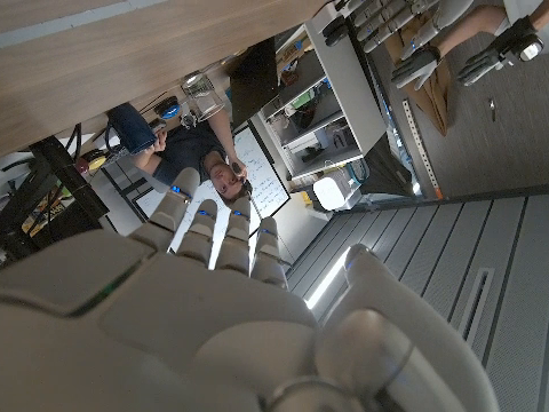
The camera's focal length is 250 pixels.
Which is farther out, the spot at pixel (391,243) or the spot at pixel (18,86)?
Answer: the spot at pixel (391,243)
How far into the scene is the spot at pixel (388,248), counting from the camera? (in feet)
Answer: approximately 7.3 ft
The spot at pixel (374,150) nearer to the lens than the spot at pixel (516,156)?
Answer: no
What is the true 3D distance from the spot at pixel (18,86) to the spot at pixel (388,248)? (in feet)
Answer: approximately 7.8 ft
distance camera the spot at pixel (257,66)
(in feet)
Answer: approximately 2.9 ft
Can you measure the spot at pixel (391,243) to the spot at pixel (146,152)? (in feet)
Answer: approximately 6.7 ft
